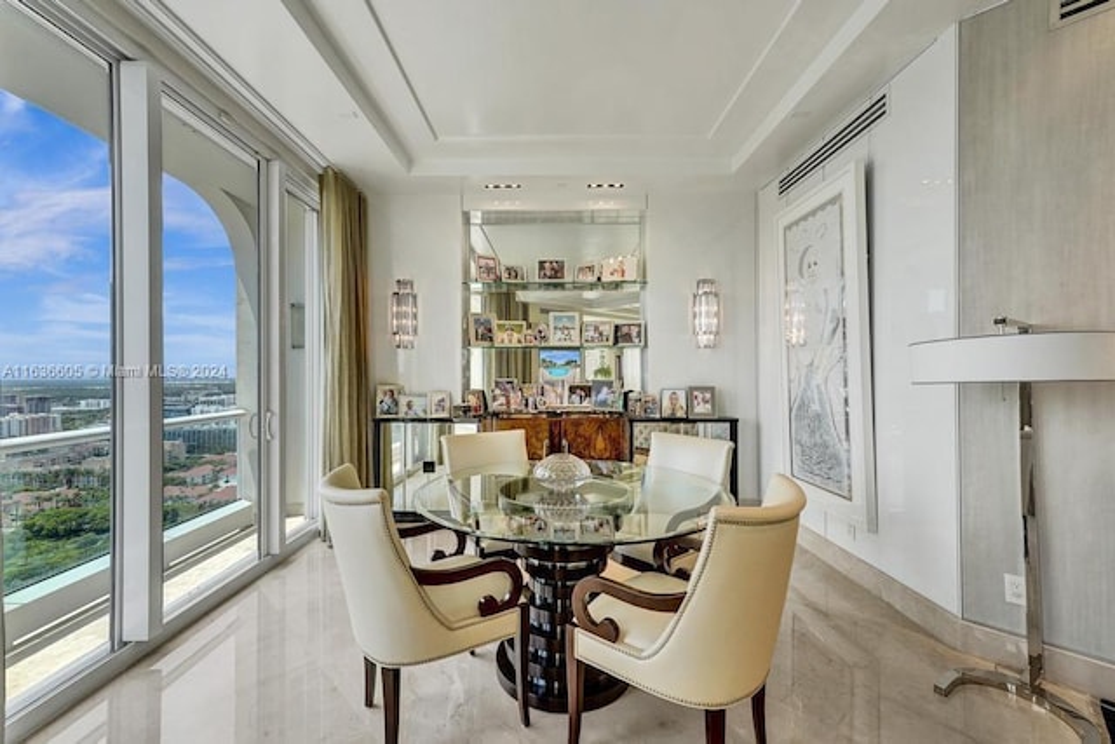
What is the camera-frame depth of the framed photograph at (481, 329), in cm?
460.5
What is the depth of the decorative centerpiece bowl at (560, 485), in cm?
245.5
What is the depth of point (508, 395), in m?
4.613
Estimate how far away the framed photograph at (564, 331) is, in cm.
465.6
